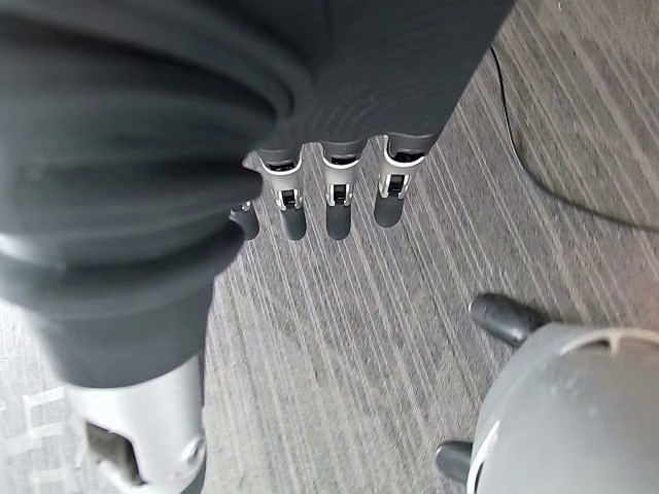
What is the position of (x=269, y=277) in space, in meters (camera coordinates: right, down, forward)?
(-0.092, 0.028, 0.654)

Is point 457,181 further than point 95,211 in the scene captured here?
Yes

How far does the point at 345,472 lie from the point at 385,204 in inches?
21.96

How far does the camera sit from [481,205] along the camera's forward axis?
1.936 feet

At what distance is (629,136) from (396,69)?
735 millimetres

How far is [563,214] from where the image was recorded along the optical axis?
56.0 centimetres

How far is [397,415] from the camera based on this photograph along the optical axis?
567 millimetres

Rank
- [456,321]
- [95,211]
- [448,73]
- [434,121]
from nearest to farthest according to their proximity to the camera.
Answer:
[95,211] → [448,73] → [434,121] → [456,321]

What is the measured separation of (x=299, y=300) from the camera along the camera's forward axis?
632 mm

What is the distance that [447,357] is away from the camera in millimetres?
564

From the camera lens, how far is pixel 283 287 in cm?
64.3

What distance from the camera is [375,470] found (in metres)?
0.56

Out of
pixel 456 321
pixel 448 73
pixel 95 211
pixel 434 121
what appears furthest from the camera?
pixel 456 321

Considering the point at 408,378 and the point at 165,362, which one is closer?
the point at 165,362

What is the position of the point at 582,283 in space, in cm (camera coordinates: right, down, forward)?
(44.3, 3.3, 53.9)

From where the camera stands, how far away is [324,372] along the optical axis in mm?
602

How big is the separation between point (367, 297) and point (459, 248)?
0.19 metres

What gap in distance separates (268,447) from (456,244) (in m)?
0.51

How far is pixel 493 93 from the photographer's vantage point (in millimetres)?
620

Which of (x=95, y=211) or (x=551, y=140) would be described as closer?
(x=95, y=211)

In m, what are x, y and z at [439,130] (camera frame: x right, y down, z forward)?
(0.042, -0.045, 0.109)
